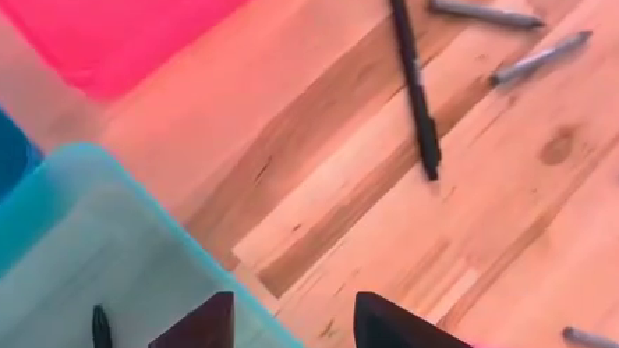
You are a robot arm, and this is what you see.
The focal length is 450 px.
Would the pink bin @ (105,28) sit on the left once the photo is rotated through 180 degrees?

no

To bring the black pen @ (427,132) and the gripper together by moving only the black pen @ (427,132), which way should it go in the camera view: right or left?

left

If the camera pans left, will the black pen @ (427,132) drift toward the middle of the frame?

no

